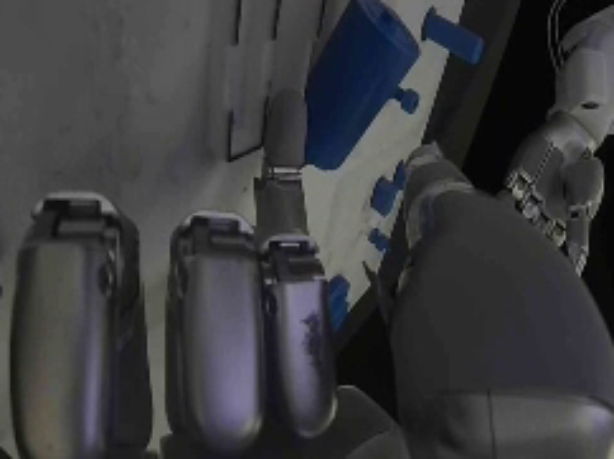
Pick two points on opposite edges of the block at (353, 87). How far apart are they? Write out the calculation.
Actual size ~ 3.3 cm
Edges: (314, 64), (384, 105)
Size in the image = sqrt((384 - 314)**2 + (105 - 64)**2) = 81 px
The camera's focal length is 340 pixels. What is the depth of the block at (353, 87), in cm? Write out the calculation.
Distance from the camera = focal length * actual size / size in the image = 340 * 3.3 / 81 = 13.9 cm
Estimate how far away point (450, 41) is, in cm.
22.2
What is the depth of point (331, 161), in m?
0.157
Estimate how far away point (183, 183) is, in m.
0.122
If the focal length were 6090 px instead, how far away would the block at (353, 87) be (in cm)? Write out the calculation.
Distance from the camera = focal length * actual size / size in the image = 6090 * 3.3 / 81 = 248.1 cm
